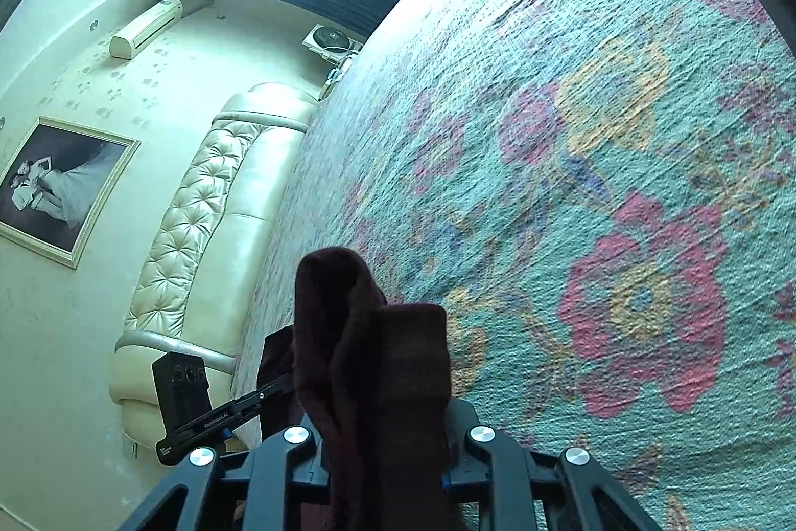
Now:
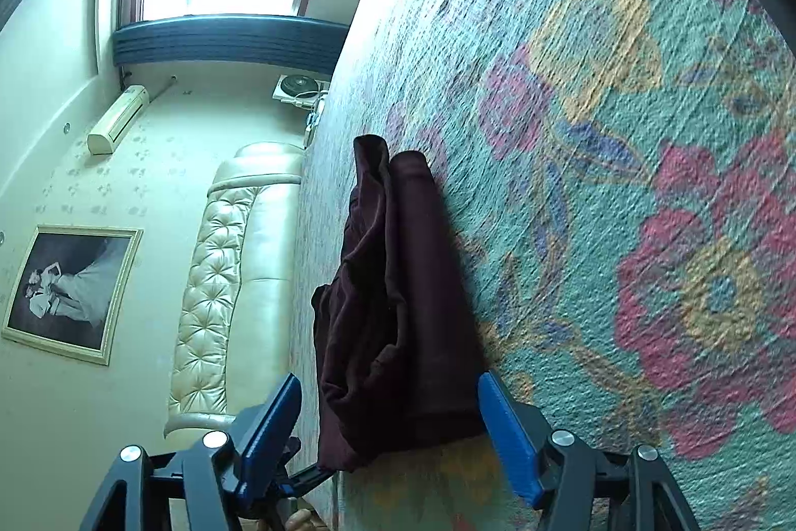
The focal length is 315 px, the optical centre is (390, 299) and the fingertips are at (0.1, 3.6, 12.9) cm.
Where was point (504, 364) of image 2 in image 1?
[465, 320]
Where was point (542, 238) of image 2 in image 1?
[523, 232]
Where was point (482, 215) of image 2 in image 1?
[476, 200]
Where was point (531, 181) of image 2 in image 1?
[526, 188]
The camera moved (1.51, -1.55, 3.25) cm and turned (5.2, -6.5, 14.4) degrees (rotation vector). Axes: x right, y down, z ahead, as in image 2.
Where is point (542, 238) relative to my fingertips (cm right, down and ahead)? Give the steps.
Same point in image 1: (523, 232)
Lens distortion: too large to triangulate
Estimated depth ≈ 11.5 cm
Right of the camera ≈ 6.1 cm
Down from the camera ≈ -2.5 cm
Offset = (right, down, depth) - fingertips = (6.1, -2.5, 11.5) - (0.1, 3.6, 12.9) = (6.0, -6.1, -1.4) cm
Between the fingers? no
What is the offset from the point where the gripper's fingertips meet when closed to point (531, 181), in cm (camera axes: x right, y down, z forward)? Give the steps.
Same point in image 1: (526, 188)
Lens distortion: too large to triangulate
Estimated depth ≈ 12.0 cm
Right of the camera ≈ 6.1 cm
Down from the camera ≈ -5.1 cm
Offset = (right, down, depth) - fingertips = (6.1, -5.1, 12.0) - (0.1, 3.6, 12.9) = (6.0, -8.7, -0.9) cm
Between the fingers? no
